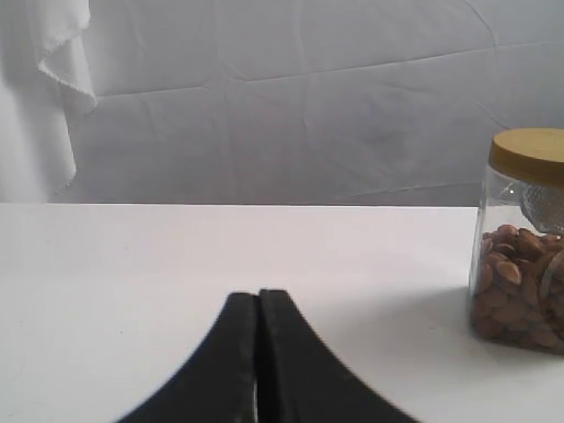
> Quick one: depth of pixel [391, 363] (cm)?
about 41.1 cm
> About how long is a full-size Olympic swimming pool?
50 metres
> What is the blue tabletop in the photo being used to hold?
The tabletop is white, not blue, and a clear jar stands on it.
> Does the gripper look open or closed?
The gripper looks closed, with its dark fingers together at the bottom of the view.
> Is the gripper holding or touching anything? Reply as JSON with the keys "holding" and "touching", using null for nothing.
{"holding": null, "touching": null}
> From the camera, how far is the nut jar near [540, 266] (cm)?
about 38.6 cm
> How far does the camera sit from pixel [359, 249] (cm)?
about 56.8 cm
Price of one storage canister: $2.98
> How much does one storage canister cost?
$2.98
